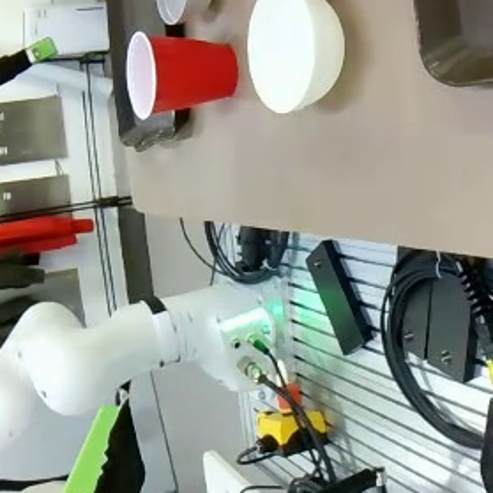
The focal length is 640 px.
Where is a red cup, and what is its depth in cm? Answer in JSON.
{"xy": [175, 75], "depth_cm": 67.1}
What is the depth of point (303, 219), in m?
0.65
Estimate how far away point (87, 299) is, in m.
4.26
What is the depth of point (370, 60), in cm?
50.9
